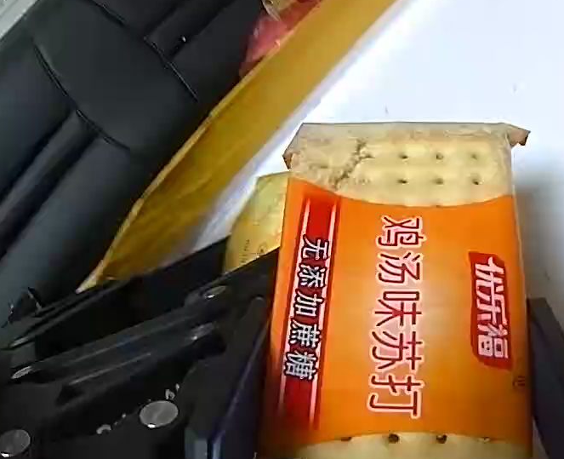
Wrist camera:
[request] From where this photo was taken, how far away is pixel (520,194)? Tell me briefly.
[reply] Its depth is about 18 cm.
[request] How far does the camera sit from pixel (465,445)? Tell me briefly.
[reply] Roughly 9 cm.
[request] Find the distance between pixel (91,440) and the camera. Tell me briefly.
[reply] I'd estimate 8 cm.
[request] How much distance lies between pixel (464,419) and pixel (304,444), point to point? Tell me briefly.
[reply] It comes to 3 cm.
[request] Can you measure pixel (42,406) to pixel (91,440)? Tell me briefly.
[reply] Close to 3 cm.
